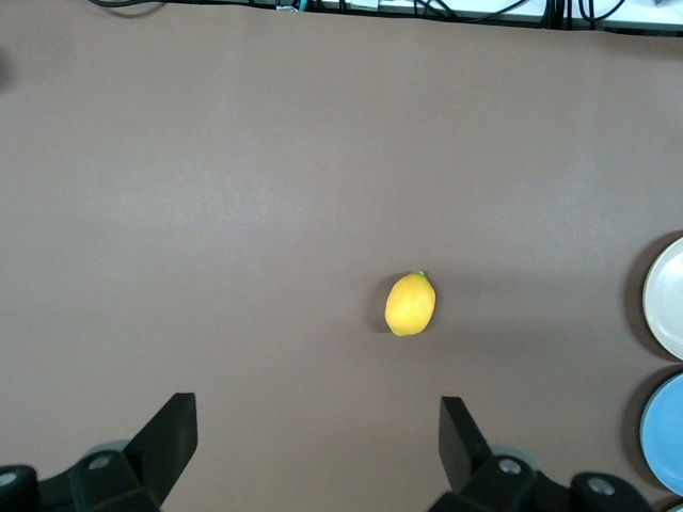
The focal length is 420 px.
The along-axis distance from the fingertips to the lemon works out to 382 millimetres.
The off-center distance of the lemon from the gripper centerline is 97 millimetres right.
